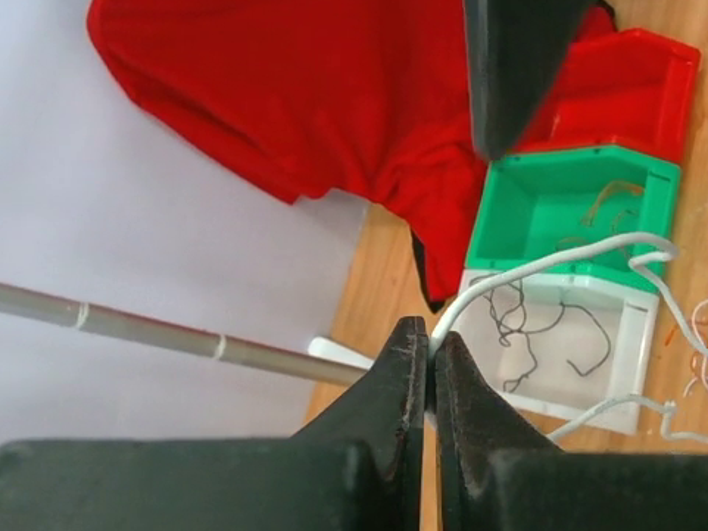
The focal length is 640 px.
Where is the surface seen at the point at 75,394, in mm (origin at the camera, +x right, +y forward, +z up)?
(-282, 692, -133)

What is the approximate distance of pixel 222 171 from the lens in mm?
772

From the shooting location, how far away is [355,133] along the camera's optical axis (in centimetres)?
76.3

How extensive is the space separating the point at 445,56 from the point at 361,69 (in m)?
0.09

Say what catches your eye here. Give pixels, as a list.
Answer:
- white cable (593,249)

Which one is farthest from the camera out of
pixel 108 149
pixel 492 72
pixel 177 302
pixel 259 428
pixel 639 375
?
pixel 259 428

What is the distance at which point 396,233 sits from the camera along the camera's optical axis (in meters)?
0.84

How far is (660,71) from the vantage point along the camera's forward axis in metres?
0.59

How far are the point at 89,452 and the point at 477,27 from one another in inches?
5.20

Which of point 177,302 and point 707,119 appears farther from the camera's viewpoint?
point 177,302

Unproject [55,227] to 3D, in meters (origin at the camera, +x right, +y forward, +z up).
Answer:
(-0.293, 0.669, 0.038)

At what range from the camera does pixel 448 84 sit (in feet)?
2.37

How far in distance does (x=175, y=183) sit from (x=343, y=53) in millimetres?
237

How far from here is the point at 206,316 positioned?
774 millimetres

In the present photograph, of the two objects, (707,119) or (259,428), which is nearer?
(707,119)

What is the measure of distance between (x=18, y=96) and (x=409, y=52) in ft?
1.27

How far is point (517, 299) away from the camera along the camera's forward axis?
642 millimetres

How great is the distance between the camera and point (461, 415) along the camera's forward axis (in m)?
0.09
